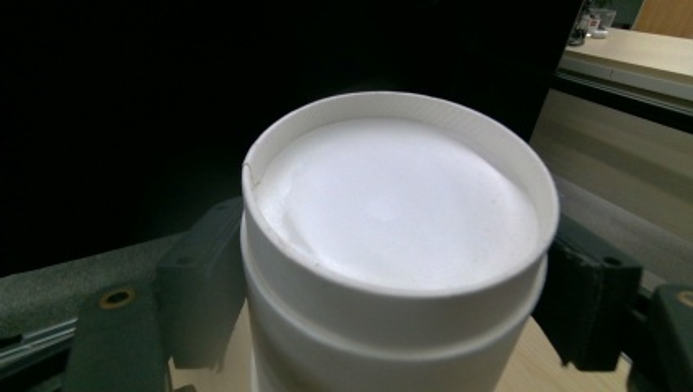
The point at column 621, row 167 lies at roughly 4ft from the camera.
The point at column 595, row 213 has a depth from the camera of 5ft.
